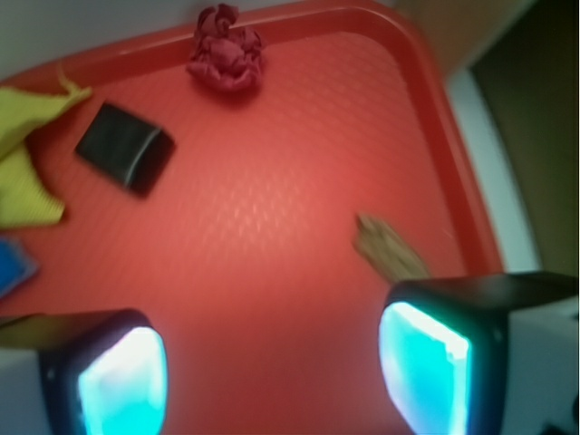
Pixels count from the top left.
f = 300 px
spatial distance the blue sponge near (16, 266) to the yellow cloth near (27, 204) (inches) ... 1.5
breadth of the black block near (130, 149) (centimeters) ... 4.7
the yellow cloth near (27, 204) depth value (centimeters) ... 16.8
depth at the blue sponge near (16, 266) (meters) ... 0.168
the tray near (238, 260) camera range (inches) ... 7.2
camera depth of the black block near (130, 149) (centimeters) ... 16.8
